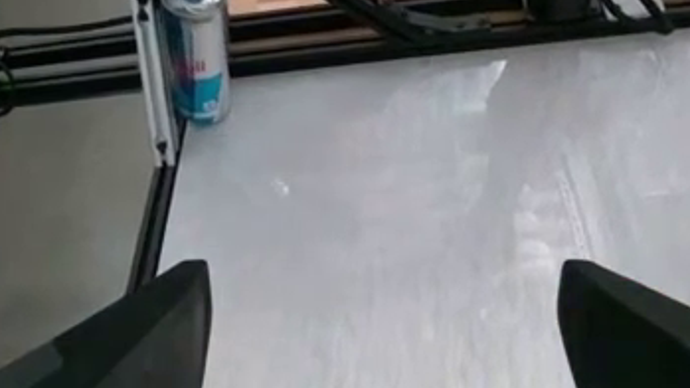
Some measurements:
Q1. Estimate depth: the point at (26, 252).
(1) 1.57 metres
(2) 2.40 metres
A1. (1)

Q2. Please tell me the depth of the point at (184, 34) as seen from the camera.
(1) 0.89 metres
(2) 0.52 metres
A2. (2)

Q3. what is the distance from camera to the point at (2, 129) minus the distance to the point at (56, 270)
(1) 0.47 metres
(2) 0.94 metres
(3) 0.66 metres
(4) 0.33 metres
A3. (4)

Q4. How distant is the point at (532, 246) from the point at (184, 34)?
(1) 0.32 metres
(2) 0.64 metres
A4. (1)

